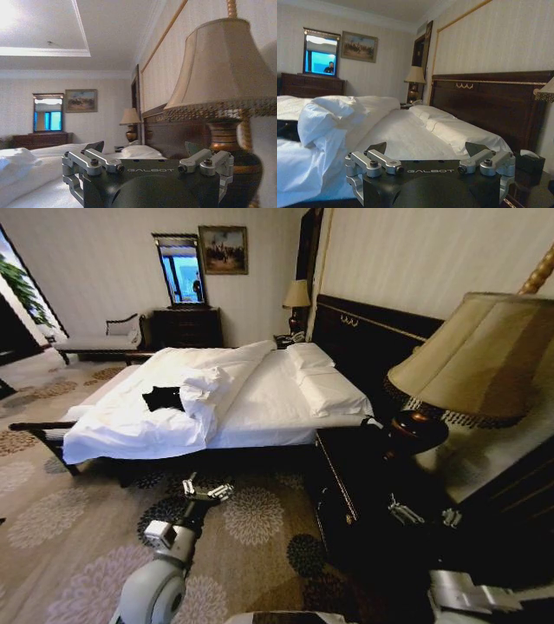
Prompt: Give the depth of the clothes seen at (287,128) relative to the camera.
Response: 0.96 meters.

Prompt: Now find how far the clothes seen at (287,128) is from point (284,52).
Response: 3.58 meters.

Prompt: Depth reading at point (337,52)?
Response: 3.88 meters.

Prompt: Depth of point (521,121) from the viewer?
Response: 1.25 meters.

